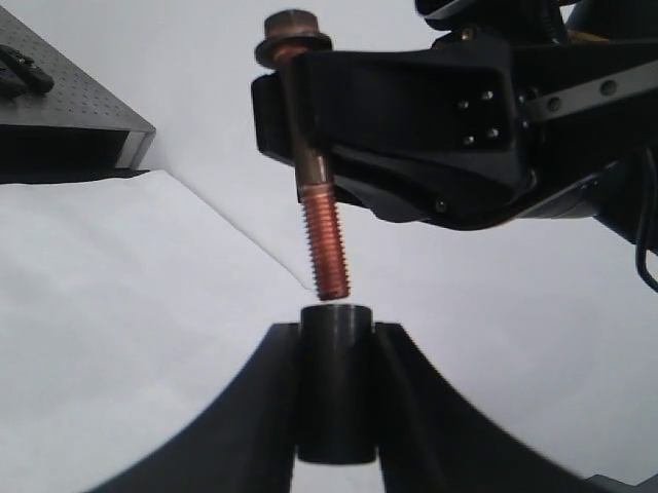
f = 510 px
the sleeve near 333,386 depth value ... 4.2in
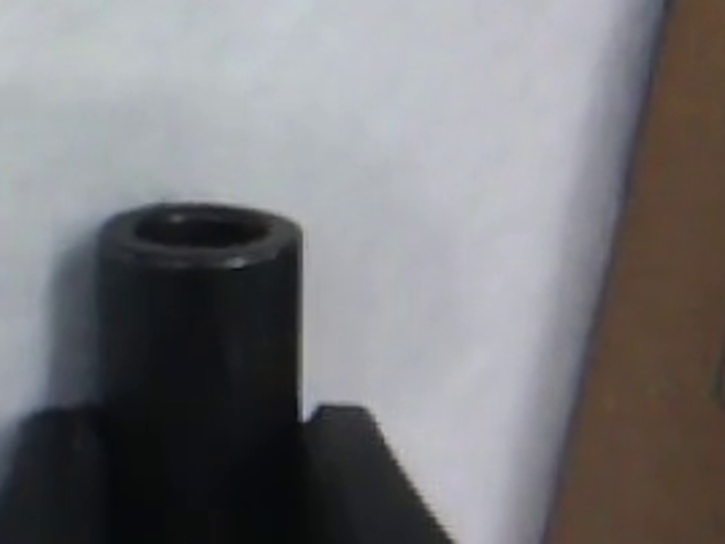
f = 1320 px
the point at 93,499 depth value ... 4.0in
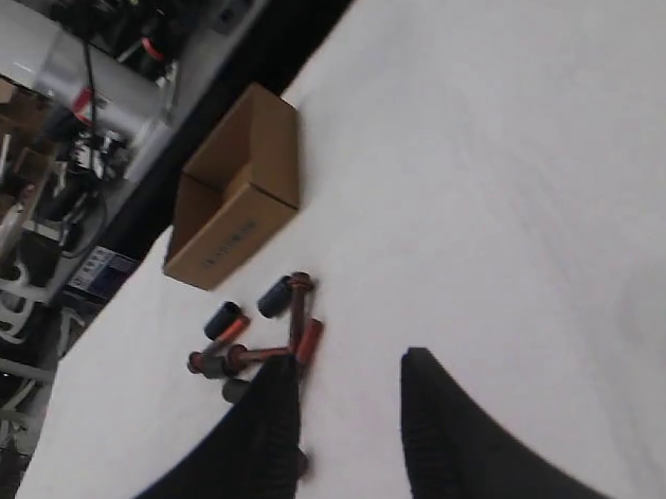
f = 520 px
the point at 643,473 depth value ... 7.1in
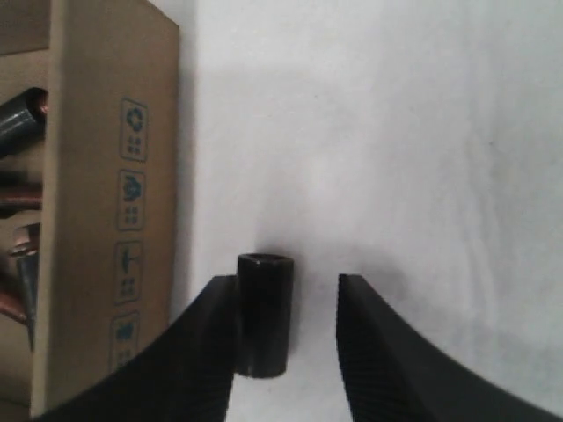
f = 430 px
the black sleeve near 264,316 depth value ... 5.1in
